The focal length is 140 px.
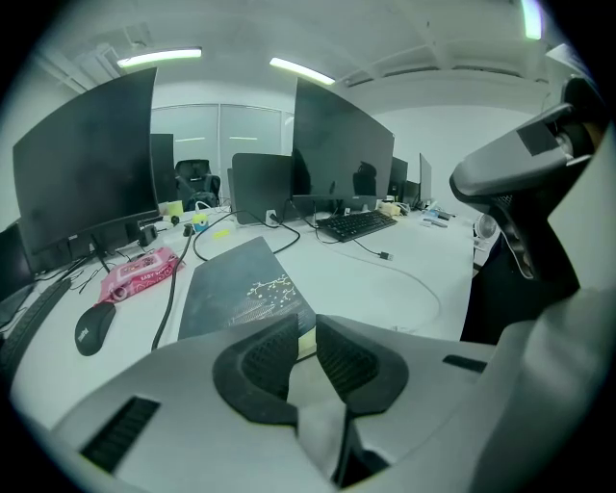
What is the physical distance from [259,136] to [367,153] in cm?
285.0

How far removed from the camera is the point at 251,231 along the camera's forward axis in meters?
0.466

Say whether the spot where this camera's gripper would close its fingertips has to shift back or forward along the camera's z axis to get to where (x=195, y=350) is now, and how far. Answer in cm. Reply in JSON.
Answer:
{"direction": "back", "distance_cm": 6.1}

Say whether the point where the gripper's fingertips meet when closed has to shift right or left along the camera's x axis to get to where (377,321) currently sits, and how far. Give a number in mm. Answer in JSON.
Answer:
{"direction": "right", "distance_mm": 86}

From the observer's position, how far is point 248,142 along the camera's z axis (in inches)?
93.59

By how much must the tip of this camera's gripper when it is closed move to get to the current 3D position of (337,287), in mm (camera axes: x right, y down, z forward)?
(42, 21, 130)

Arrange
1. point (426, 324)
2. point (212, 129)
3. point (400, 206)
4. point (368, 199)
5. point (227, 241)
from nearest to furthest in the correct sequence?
1. point (426, 324)
2. point (227, 241)
3. point (368, 199)
4. point (400, 206)
5. point (212, 129)

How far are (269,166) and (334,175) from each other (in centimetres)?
22.9

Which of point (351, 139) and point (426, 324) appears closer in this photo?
point (426, 324)

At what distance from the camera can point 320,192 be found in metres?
0.472

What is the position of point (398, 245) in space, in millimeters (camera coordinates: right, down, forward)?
(283, 4, 413)

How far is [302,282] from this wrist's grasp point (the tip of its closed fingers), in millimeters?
142

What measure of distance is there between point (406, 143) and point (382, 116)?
93.7cm

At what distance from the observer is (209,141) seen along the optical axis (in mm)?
1995

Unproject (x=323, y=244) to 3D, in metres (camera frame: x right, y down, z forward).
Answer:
(0.044, 0.001, 0.400)

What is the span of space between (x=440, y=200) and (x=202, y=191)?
343.1 centimetres

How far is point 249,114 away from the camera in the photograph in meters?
2.164

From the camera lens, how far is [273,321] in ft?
0.289

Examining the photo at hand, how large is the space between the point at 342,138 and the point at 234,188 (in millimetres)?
409

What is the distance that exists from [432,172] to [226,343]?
128.79 inches

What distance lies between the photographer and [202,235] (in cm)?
38.5

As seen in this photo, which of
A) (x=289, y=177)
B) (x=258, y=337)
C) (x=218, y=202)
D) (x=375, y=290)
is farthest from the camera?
(x=218, y=202)

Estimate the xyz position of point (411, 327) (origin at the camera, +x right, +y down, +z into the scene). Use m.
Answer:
(0.138, 0.113, 0.156)

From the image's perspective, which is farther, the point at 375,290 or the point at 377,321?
the point at 375,290

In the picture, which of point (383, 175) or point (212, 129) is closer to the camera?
point (383, 175)

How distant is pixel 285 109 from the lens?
2450mm

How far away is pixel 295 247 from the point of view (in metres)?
0.373
